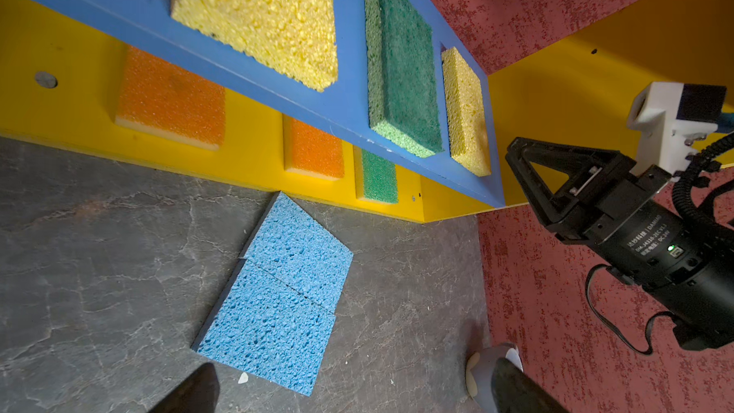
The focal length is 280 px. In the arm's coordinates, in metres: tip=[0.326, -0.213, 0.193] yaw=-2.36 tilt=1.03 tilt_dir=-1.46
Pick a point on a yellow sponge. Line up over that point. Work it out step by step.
Yellow sponge: at (269, 14)
Going straight down, the gripper lands at: (182, 335)
Offset right in the image ≈ -0.031 m (measured parallel to the ground, though from here the point appears right of the landing spot)
Offset up in the image ≈ 0.141 m
Image right, in the arm's axes = (cos(yaw), sin(yaw)) = (cos(-2.36), sin(-2.36)) = (-0.710, -0.704)
Image up, in the arm's axes = (-sin(yaw), cos(yaw)) = (0.704, -0.710)
Move = offset right × image right + offset up × image up = -0.031 × (-0.710, -0.704) + 0.141 × (0.704, -0.710) = (0.121, -0.078) m
Goal = tip + move = (0.326, -0.213) + (0.121, -0.078) = (0.447, -0.291) m
Length of the move = √(0.121² + (-0.078)²) = 0.144 m
Lined up already (within 0.02 m)? 0.144 ≥ 0.02, so no
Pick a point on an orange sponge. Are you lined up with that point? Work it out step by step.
Orange sponge: at (171, 104)
Going straight down, the gripper lands at: (182, 335)
Offset right in the image ≈ -0.039 m
Offset up in the image ≈ 0.156 m
Image right, in the arm's axes = (cos(yaw), sin(yaw)) = (cos(-2.36), sin(-2.36)) = (-0.710, -0.704)
Image up, in the arm's axes = (-sin(yaw), cos(yaw)) = (0.704, -0.710)
Move = offset right × image right + offset up × image up = -0.039 × (-0.710, -0.704) + 0.156 × (0.704, -0.710) = (0.138, -0.083) m
Goal = tip + move = (0.326, -0.213) + (0.138, -0.083) = (0.464, -0.296) m
Length of the move = √(0.138² + (-0.083)²) = 0.161 m
Lined up (within 0.02 m)? 0.161 ≥ 0.02, so no
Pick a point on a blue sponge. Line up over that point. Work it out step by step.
Blue sponge: at (266, 331)
Going straight down, the gripper lands at: (182, 335)
Offset right in the image ≈ 0.064 m
Offset up in the image ≈ 0.000 m
Image right, in the arm's axes = (cos(yaw), sin(yaw)) = (cos(-2.36), sin(-2.36)) = (-0.710, -0.704)
Image up, in the arm's axes = (-sin(yaw), cos(yaw)) = (0.704, -0.710)
Move = offset right × image right + offset up × image up = 0.064 × (-0.710, -0.704) + 0.000 × (0.704, -0.710) = (-0.045, -0.045) m
Goal = tip + move = (0.326, -0.213) + (-0.045, -0.045) = (0.281, -0.258) m
Length of the move = √((-0.045)² + (-0.045)²) = 0.064 m
Lined up already (within 0.02 m)? 0.064 ≥ 0.02, so no
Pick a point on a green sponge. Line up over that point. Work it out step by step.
Green sponge: at (400, 52)
Going straight down, the gripper lands at: (182, 335)
Offset right in the image ≈ 0.069 m
Offset up in the image ≈ 0.188 m
Image right, in the arm's axes = (cos(yaw), sin(yaw)) = (cos(-2.36), sin(-2.36)) = (-0.710, -0.704)
Image up, in the arm's axes = (-sin(yaw), cos(yaw)) = (0.704, -0.710)
Move = offset right × image right + offset up × image up = 0.069 × (-0.710, -0.704) + 0.188 × (0.704, -0.710) = (0.083, -0.182) m
Goal = tip + move = (0.326, -0.213) + (0.083, -0.182) = (0.409, -0.395) m
Length of the move = √(0.083² + (-0.182)²) = 0.200 m
Lined up already (within 0.02 m)? 0.200 ≥ 0.02, so no
